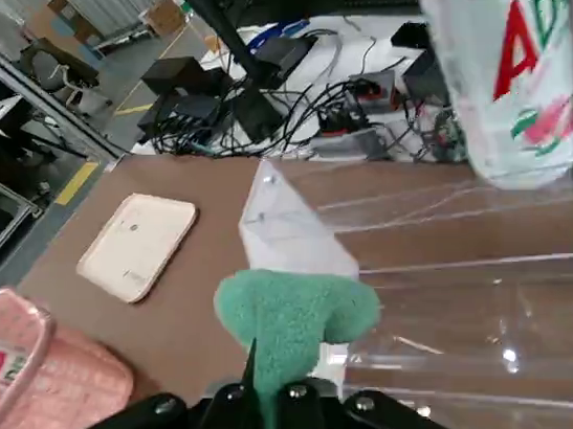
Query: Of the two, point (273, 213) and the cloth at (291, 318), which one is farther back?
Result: The more distant is point (273, 213).
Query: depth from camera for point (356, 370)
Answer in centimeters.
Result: The camera is 44.3 cm from point (356, 370).
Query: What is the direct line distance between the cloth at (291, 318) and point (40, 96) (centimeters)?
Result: It's about 114.0 cm.
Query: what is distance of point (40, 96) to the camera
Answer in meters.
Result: I'd estimate 1.033 m.
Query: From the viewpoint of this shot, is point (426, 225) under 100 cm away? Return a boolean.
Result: True
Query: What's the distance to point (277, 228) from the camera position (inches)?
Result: Roughly 14.0 in from the viewpoint.
